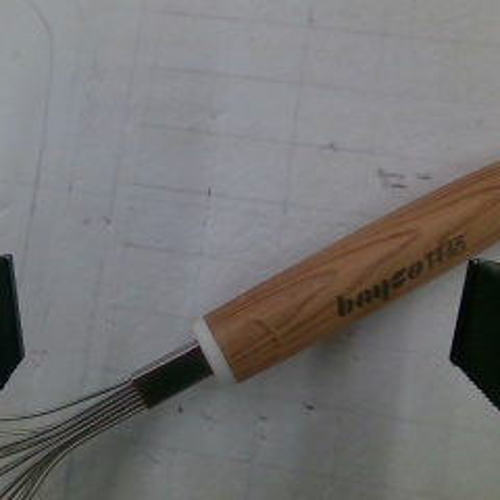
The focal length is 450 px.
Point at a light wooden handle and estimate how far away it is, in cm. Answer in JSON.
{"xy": [394, 259], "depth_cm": 11.5}
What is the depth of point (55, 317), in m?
0.14
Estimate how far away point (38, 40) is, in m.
0.15
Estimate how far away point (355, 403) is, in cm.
12.8
